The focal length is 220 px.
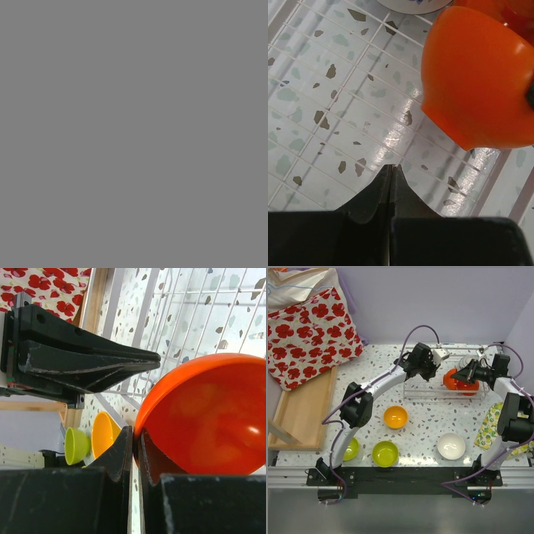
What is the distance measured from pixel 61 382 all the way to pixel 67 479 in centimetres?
17.1

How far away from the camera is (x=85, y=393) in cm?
23.7

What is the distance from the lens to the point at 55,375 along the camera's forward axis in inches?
7.26

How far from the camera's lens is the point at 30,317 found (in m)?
0.16

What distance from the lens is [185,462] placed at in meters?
0.18

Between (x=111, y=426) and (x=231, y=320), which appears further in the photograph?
(x=111, y=426)

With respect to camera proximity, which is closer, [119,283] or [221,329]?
[221,329]

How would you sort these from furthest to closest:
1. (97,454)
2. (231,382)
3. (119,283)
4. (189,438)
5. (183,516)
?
1. (97,454)
2. (119,283)
3. (189,438)
4. (231,382)
5. (183,516)

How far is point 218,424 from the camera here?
0.18 m

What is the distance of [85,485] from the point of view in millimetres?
33

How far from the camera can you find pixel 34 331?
0.531 ft

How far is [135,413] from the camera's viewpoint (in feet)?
1.45

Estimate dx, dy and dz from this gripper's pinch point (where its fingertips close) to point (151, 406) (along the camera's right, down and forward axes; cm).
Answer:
(0.8, -1.7, -3.0)

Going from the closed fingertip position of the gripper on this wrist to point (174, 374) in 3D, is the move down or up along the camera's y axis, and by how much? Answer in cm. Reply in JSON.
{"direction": "up", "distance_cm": 3.5}

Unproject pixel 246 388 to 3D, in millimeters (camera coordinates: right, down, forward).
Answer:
(82, -9, 154)

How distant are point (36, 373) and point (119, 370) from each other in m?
0.08

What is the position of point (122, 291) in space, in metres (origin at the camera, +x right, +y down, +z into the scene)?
(-0.026, -0.270, 0.537)

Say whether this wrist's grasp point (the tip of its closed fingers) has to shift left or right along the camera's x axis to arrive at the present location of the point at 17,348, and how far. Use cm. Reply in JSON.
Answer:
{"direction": "left", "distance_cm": 8.7}

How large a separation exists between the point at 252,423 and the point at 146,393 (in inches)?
10.02

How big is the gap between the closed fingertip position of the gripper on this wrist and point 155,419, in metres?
0.02

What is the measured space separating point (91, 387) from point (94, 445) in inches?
11.17

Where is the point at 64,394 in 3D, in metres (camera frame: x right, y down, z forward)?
(-0.067, -0.007, 0.216)

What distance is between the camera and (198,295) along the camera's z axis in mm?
313

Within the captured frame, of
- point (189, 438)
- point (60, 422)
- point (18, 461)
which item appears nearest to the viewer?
point (189, 438)

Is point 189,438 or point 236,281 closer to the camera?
point 189,438

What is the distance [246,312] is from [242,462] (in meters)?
0.17

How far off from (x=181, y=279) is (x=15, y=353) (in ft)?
0.97
